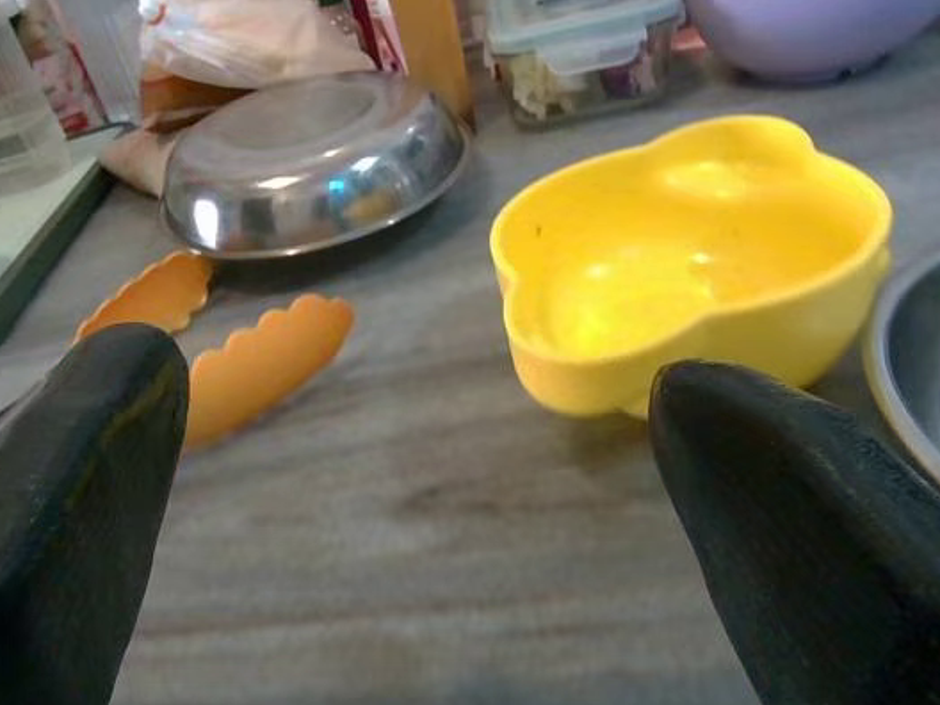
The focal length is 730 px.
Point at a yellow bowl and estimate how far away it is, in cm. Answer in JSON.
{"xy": [725, 243], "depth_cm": 25.1}
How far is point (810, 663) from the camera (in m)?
0.068
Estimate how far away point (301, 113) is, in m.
0.399
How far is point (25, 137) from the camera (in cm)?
57.0
